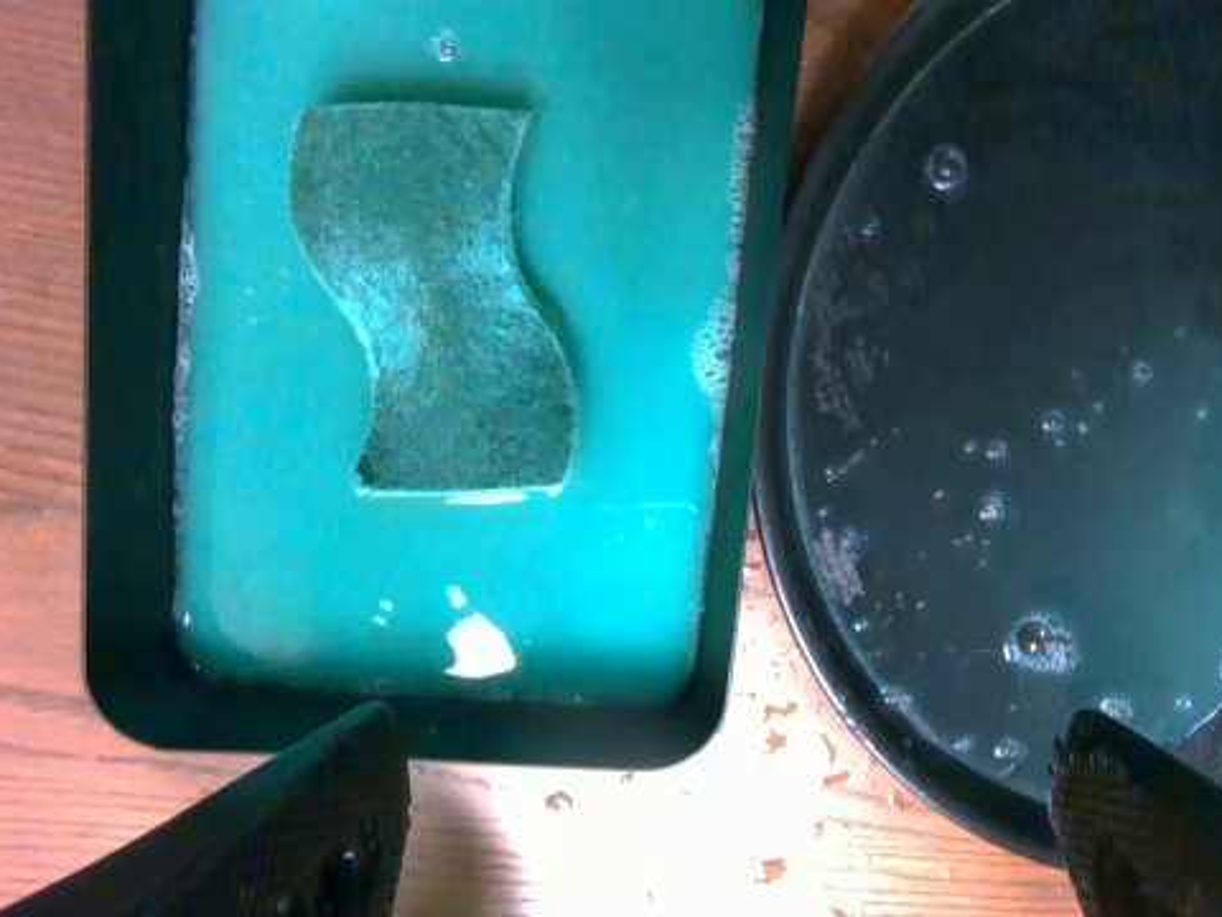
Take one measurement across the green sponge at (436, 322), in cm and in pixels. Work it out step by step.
Real size: about 11.8 cm
Endpoints: (401, 103), (463, 490)
Size in pixels = sqrt((463 - 401)^2 + (490 - 103)^2) = 392 px
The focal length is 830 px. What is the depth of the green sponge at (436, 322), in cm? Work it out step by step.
Depth = focal length * real size / size in pixels = 830 * 11.8 / 392 = 25.0 cm
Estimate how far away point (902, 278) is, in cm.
28.4
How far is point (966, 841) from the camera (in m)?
0.326
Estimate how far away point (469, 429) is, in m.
0.256
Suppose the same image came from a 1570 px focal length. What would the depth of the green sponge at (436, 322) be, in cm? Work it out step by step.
Depth = focal length * real size / size in pixels = 1570 * 11.8 / 392 = 47.3 cm
